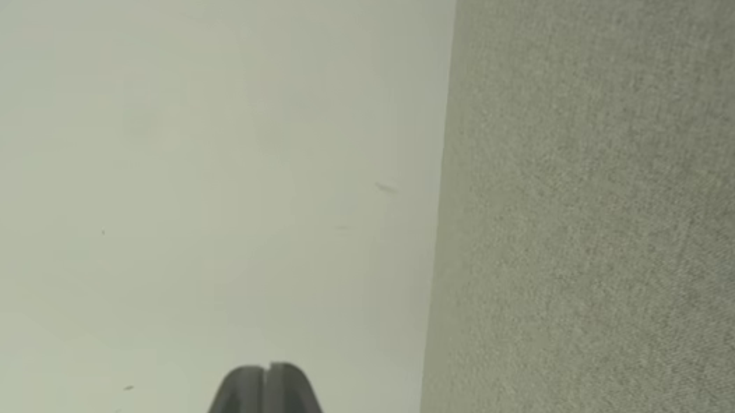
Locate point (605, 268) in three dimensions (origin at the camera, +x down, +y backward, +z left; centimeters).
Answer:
(2.2, -24.4, -8.1)

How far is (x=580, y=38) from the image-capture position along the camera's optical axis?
27.2 centimetres

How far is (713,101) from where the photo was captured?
7.84 inches

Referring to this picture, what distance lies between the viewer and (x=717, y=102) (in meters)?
0.20

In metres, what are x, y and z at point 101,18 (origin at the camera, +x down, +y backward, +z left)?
(-0.128, -0.489, 0.183)

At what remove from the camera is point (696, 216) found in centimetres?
20.2

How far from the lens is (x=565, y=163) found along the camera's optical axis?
0.909ft

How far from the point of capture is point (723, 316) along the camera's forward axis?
18.7 centimetres

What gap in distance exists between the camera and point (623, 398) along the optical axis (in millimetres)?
227

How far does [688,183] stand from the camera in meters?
0.21

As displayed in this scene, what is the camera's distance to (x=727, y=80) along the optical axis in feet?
0.64

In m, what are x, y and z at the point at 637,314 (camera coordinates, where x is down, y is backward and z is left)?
(0.035, -0.224, -0.086)

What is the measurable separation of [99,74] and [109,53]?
0.62 inches
